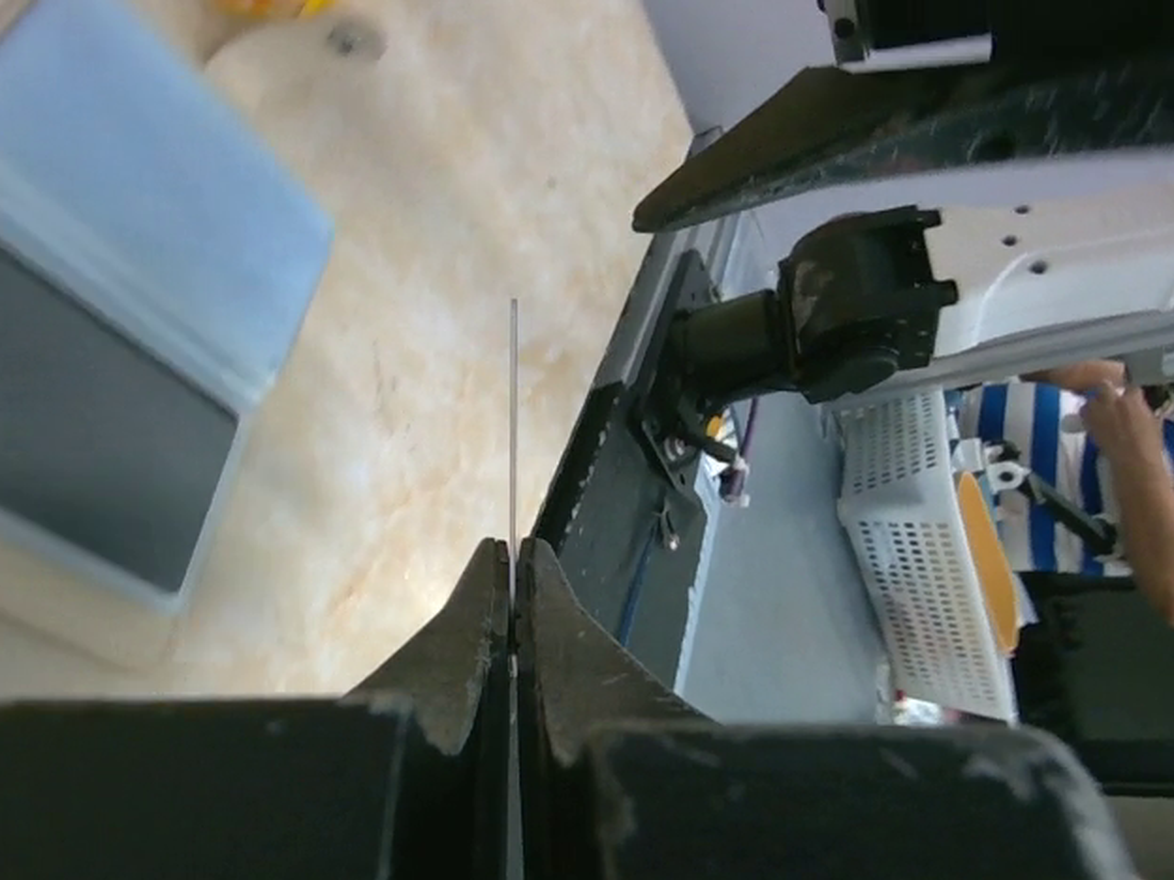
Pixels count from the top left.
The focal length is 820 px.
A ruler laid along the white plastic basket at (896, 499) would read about 32.8 cm.
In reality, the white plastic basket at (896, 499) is 10.3 cm wide.
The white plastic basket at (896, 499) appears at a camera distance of 74.5 cm.
